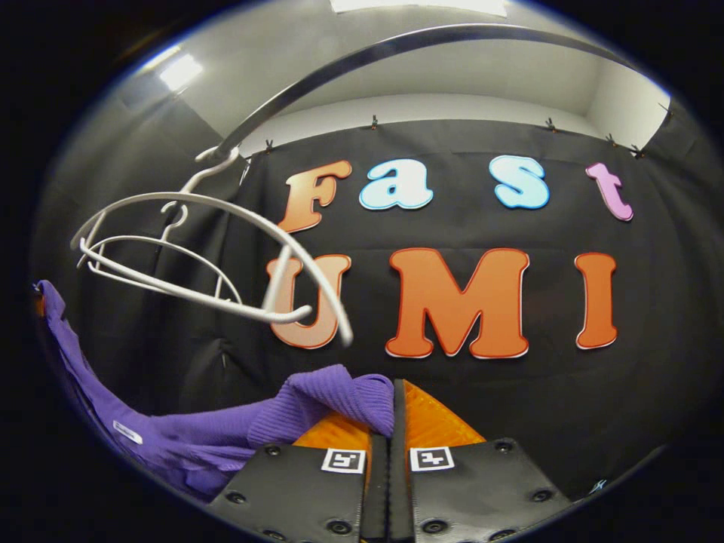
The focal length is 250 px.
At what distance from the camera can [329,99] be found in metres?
1.555

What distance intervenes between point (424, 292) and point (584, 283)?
1.239ft

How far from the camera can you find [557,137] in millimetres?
496

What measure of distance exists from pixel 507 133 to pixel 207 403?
1371mm

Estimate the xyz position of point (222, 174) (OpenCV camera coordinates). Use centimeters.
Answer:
(-52.5, -40.5, 72.1)

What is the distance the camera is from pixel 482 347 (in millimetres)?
414

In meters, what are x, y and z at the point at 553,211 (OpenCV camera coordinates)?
(0.457, -0.172, 0.432)

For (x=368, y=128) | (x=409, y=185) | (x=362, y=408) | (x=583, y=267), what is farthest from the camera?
(x=368, y=128)

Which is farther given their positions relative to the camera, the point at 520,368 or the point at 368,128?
the point at 368,128

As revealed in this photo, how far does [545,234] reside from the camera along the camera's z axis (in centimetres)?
42.4

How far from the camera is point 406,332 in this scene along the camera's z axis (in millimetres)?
476

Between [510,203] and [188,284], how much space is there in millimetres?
935

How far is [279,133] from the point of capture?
58.91 inches

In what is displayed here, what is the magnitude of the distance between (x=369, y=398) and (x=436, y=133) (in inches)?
31.82

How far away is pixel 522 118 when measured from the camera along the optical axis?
1.127 meters

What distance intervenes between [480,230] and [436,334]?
27.6 centimetres

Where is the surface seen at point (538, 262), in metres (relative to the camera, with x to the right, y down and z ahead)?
(0.374, -0.026, 0.415)

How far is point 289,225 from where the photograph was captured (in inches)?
25.76

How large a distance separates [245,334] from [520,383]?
75.4 centimetres

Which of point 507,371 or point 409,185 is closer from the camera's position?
point 507,371

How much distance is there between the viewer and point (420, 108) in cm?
135.7

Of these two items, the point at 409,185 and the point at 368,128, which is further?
the point at 368,128

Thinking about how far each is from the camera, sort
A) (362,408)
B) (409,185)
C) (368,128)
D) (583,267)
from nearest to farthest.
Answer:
1. (362,408)
2. (583,267)
3. (409,185)
4. (368,128)
